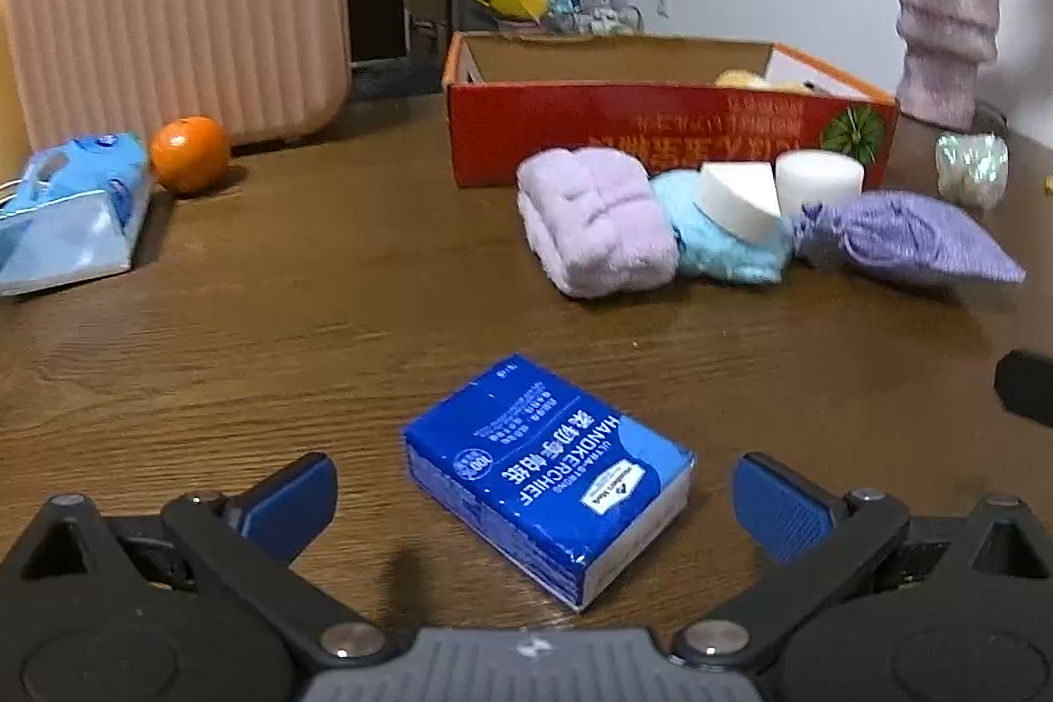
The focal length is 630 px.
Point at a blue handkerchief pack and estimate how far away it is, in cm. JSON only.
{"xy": [548, 479], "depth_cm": 16.8}
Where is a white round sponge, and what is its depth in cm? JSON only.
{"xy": [819, 178], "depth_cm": 34.3}
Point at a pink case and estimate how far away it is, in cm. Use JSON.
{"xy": [179, 7], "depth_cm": 38.9}
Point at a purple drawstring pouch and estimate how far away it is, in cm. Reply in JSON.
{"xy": [907, 248], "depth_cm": 28.2}
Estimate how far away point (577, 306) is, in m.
0.286
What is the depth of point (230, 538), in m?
0.079
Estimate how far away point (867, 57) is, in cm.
100.0
